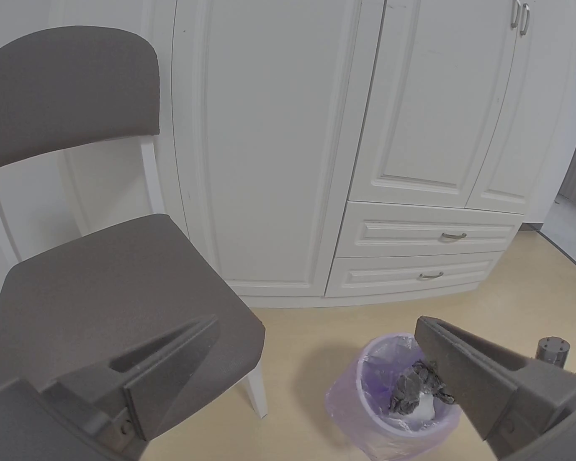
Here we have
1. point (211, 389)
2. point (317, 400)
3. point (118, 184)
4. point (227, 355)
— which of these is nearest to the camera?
point (211, 389)

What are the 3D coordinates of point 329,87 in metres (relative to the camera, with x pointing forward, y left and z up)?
(0.364, -0.075, 0.278)

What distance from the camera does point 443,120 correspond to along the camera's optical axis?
1.277 feet

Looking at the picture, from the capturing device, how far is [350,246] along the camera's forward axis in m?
0.594

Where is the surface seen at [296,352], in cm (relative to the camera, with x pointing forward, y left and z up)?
(62.9, -1.9, -38.0)

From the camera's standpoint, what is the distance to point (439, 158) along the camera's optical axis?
444 mm

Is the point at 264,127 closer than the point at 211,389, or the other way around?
the point at 211,389

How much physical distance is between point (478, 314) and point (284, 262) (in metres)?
0.883

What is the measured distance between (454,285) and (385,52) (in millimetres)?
911

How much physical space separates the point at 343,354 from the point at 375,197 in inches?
19.44

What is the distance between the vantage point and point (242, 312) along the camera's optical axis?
259 millimetres

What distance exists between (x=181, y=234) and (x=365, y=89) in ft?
1.487

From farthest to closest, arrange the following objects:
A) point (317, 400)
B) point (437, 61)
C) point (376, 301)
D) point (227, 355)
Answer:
point (376, 301) > point (317, 400) > point (437, 61) > point (227, 355)

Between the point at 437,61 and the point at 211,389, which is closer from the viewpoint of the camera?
the point at 211,389

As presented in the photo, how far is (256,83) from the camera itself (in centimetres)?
36.0

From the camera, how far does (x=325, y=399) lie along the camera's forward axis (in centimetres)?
38.1

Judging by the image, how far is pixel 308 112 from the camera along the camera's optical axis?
0.394m

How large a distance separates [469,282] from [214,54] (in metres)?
1.185

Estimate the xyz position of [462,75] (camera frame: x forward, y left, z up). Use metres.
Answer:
(0.322, -0.392, 0.355)

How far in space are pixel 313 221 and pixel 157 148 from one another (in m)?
0.402

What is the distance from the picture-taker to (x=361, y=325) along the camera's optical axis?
28.05 inches

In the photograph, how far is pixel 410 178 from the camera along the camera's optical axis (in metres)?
0.479

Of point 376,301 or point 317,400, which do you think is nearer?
point 317,400
